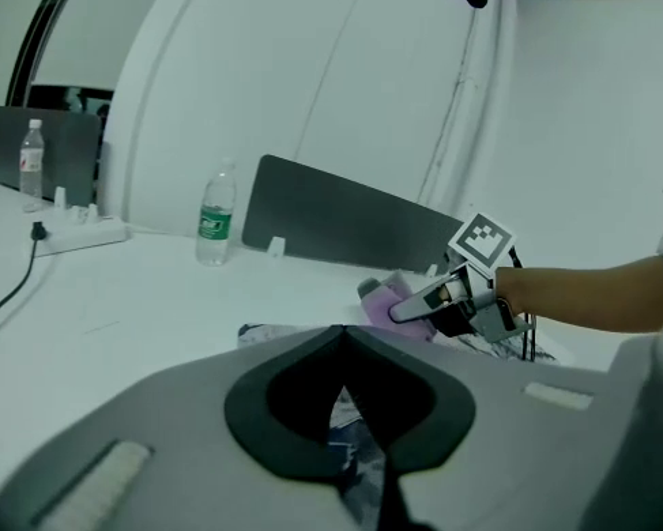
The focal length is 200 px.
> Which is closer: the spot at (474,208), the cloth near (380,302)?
the cloth near (380,302)
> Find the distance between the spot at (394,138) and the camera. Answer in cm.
59.8 centimetres
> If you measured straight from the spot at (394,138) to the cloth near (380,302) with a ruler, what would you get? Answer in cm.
59.2 centimetres
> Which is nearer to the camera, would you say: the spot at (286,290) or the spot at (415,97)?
the spot at (286,290)
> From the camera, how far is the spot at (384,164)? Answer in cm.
63.5 centimetres
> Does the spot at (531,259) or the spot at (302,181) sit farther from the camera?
the spot at (531,259)
